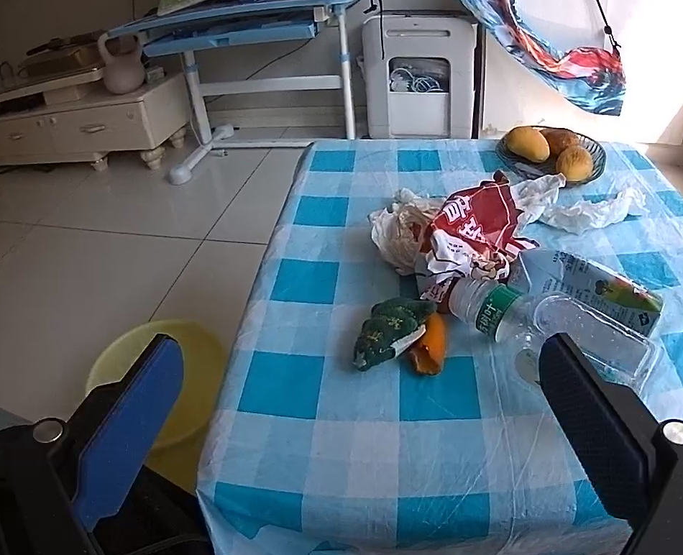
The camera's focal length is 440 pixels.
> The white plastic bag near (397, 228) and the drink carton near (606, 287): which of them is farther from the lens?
the white plastic bag
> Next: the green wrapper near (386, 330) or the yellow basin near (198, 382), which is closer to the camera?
the green wrapper
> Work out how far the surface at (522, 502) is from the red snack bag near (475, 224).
22.9 cm
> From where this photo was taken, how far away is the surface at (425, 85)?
132.1 cm
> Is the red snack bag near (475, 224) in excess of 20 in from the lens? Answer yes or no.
no
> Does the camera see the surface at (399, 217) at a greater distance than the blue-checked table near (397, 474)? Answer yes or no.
yes
